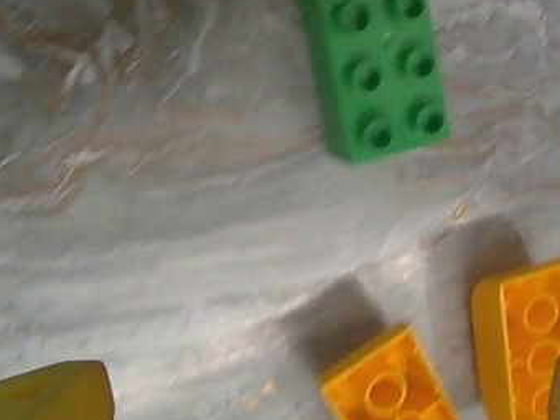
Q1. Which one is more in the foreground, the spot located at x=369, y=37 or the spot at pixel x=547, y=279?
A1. spot located at x=369, y=37

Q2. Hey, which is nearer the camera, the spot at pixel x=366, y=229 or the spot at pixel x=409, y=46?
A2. spot at pixel x=409, y=46

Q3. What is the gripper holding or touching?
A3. The gripper doesn't appear to be holding or touching anything.

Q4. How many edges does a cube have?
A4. A cube has 12 edges.

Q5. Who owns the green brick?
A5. Can't tell from the photo.

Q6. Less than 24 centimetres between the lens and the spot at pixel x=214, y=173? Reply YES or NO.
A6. YES.

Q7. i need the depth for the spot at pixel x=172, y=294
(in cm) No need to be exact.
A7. 19

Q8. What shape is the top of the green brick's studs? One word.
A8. Round

